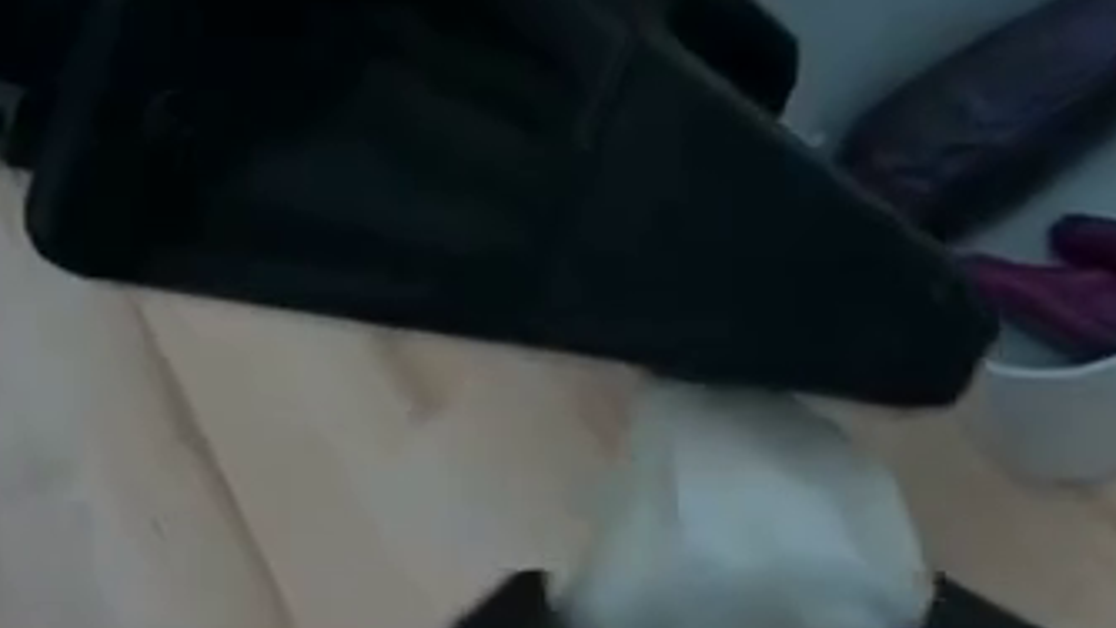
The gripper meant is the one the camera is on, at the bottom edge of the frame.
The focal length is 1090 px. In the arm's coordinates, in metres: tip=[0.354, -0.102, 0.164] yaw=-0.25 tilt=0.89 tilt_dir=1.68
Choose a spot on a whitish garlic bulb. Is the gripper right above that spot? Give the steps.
Whitish garlic bulb: pixel (750, 589)
Spot straight below the gripper: (741, 618)
Gap right in the image ≈ 0.007 m
Gap up in the image ≈ -0.003 m
Image right, in the arm's axes = (cos(yaw), sin(yaw)) = (cos(-0.25), sin(-0.25)) = (0.969, -0.247)
Image up, in the arm's axes = (-sin(yaw), cos(yaw)) = (0.247, 0.969)
Move = gap right × image right + gap up × image up = 0.007 × (0.969, -0.247) + (-0.003) × (0.247, 0.969) = (0.006, -0.005) m
Target = tip + move = (0.354, -0.102) + (0.006, -0.005) = (0.360, -0.107) m
Distance to move = √(0.006² + (-0.005)²) = 0.008 m
Lined up (within 0.02 m)? 0.008 < 0.02, so yes
